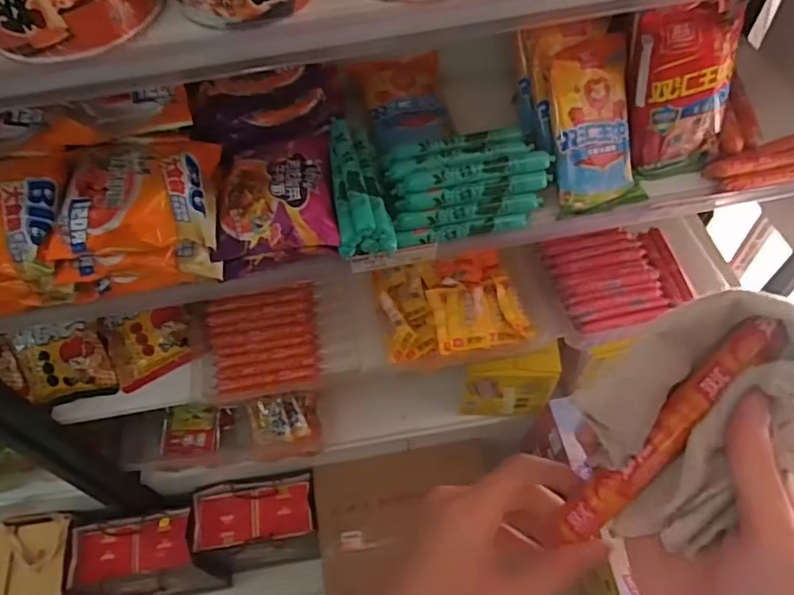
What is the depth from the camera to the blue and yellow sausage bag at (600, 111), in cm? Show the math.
Edge pixels: (583, 39), (600, 210)
True size across the view ≈ 20.6 cm
Size in the image = √((600 − 583)² + (210 − 39)²) = 172 px
Focal length ≈ 590 px
Distance from the camera = focal length × true size / size in the image = 590 × 20.6 / 172 = 70.7 cm
